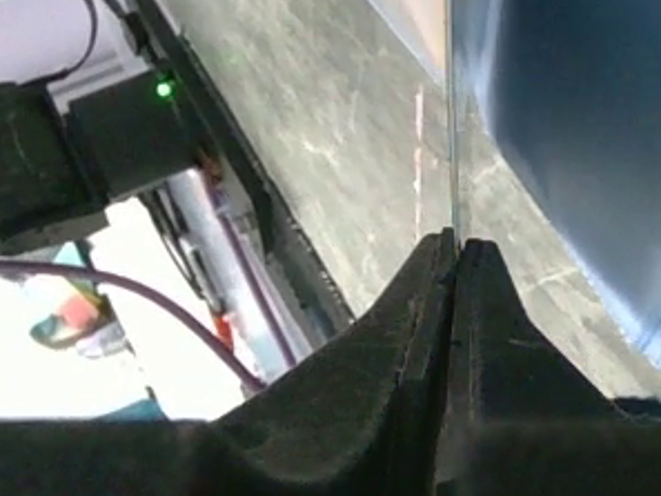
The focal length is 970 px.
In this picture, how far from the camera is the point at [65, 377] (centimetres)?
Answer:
349.1
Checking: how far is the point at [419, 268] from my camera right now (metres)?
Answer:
0.127
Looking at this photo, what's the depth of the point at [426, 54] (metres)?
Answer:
0.194
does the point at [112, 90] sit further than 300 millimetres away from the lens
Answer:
yes
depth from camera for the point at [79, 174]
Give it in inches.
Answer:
21.6
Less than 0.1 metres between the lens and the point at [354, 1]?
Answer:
no
